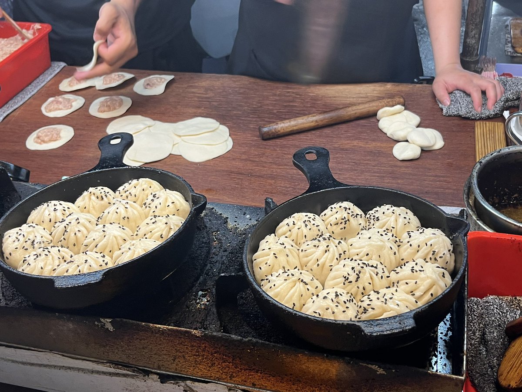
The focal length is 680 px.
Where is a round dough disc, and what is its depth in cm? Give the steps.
Position in the image: (203, 150)
Edge pixels: (181, 152), (231, 148)
Span in pixels = sqrt((231 - 181)**2 + (152 - 148)**2) = 50 px
True span ~ 9.5 cm
Distance from the camera = focal length * true span / span in pixels = 680 * 9.5 / 50 = 129.2 cm
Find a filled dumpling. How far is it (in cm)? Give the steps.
Position in the image: (291, 287)
Edge pixels: (260, 285), (321, 289)
Span in pixels = sqrt((321 - 260)**2 + (289 - 285)**2) = 61 px
True span ~ 6.7 cm
Distance from the camera = focal length * true span / span in pixels = 680 * 6.7 / 61 = 74.7 cm
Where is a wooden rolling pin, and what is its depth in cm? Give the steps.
Position in the image: (326, 117)
Edge pixels: (260, 134), (403, 99)
Span in pixels = sqrt((403 - 260)**2 + (134 - 99)**2) = 147 px
True span ~ 28.7 cm
Distance from the camera = focal length * true span / span in pixels = 680 * 28.7 / 147 = 132.8 cm
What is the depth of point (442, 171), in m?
1.183
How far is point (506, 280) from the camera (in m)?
0.849
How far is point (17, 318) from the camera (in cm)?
79.4
